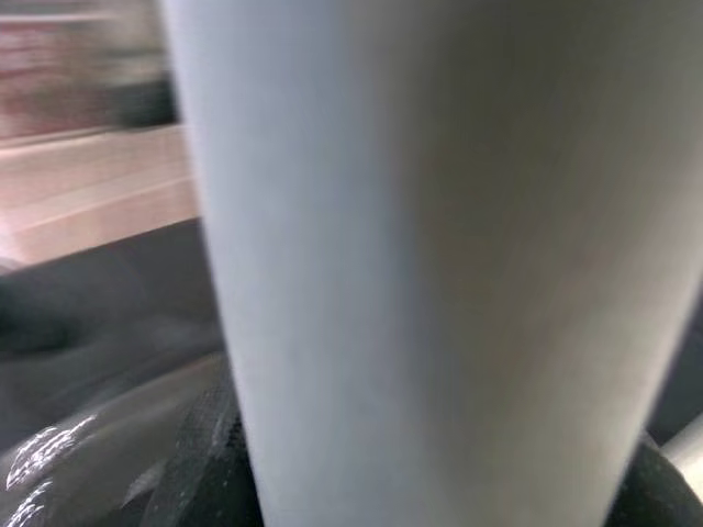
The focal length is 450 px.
Measured point to point, the surface at (490, 205) and the surface at (621, 321) are 2.4 cm apart.
The distance from the camera to the surface at (344, 412) is 6.0 cm.
In this image, the depth of the surface at (621, 321) is roughly 5.4 cm.
The camera sees the surface at (250, 188) at a depth of 5.5 cm.
Seen from the camera, of the surface at (490, 205) and the surface at (235, 413) the further one is the surface at (235, 413).
In this image, the depth of the surface at (579, 289) is roughly 5.1 cm.
In camera coordinates, the surface at (335, 288) has a depth of 5.4 cm.
